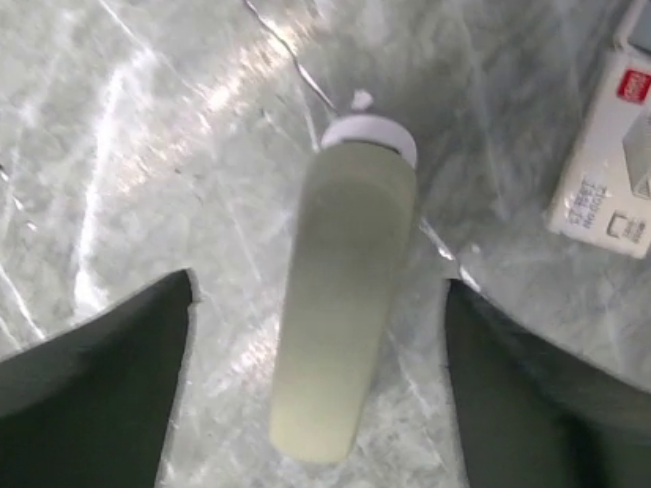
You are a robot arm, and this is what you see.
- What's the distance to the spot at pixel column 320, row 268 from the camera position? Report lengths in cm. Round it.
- 16 cm
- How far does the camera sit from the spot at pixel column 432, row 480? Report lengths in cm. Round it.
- 24 cm
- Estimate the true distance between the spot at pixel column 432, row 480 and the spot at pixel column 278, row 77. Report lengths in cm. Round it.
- 16 cm
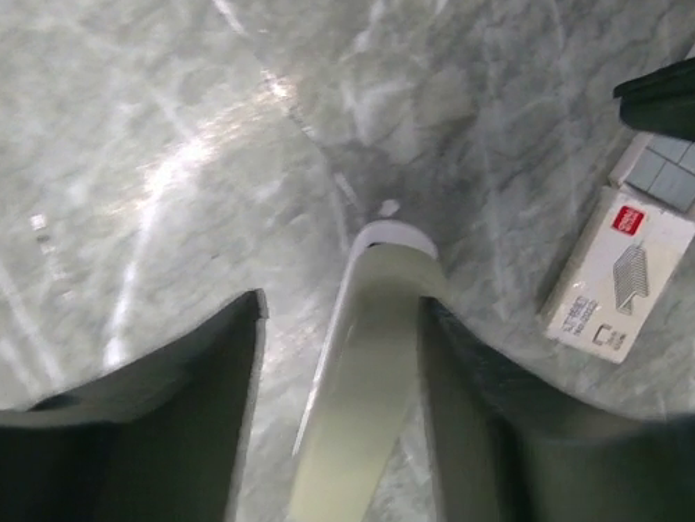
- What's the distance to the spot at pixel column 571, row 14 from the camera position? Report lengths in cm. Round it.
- 17 cm
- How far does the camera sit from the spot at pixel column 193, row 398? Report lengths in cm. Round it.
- 9 cm
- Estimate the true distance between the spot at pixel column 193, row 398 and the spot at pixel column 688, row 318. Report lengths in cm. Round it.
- 19 cm
